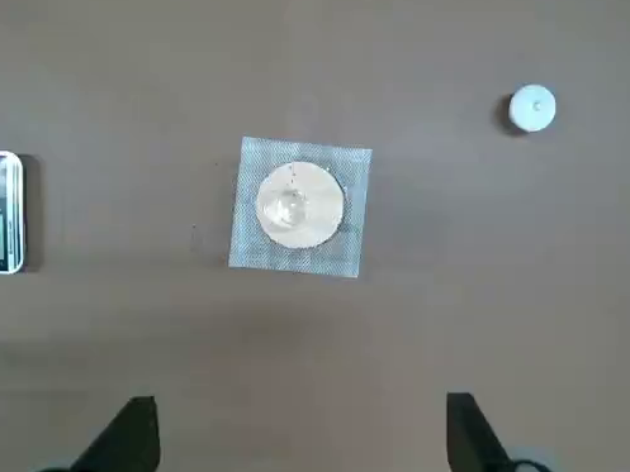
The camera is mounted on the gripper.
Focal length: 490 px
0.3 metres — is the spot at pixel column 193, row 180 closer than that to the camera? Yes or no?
no
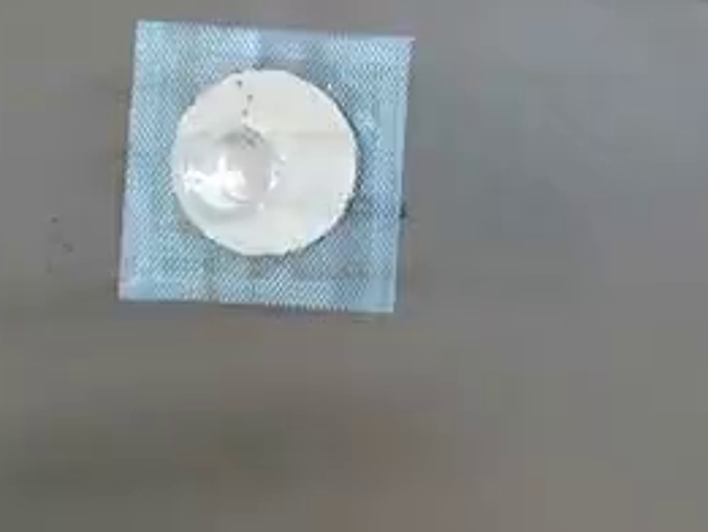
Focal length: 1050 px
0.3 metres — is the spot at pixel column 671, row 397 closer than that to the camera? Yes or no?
no
